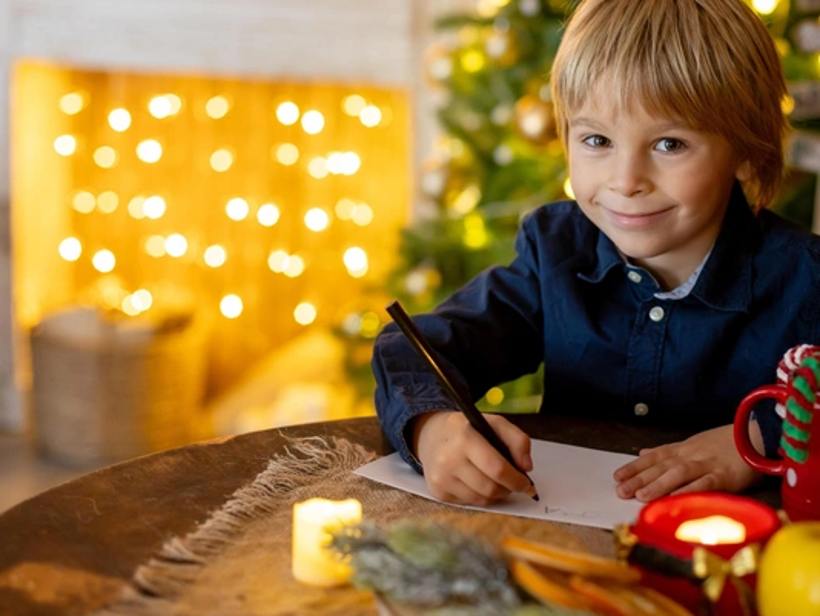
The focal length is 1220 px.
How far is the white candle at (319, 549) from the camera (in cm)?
77.1
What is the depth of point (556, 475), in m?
0.967
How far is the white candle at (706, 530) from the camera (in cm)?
78.5
